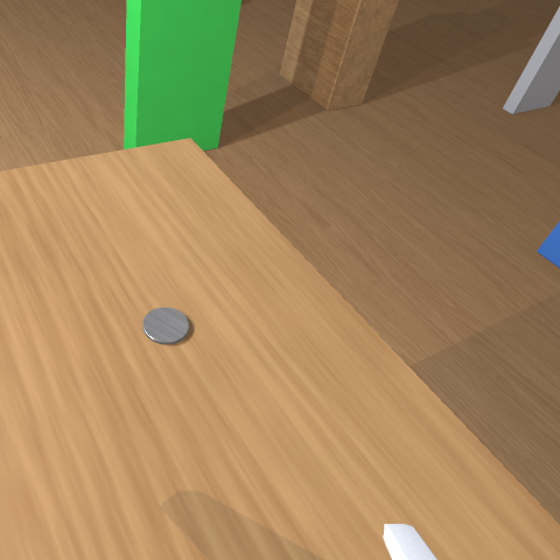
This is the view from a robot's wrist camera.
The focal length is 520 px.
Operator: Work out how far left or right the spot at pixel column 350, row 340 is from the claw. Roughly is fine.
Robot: Right by 0.08 m.
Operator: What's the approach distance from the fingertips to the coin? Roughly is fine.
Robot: 0.11 m.
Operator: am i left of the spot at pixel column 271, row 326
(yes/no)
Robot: Yes.
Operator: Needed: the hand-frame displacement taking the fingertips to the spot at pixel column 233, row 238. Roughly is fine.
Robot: Right by 0.03 m, up by 0.05 m, forward by 0.17 m.
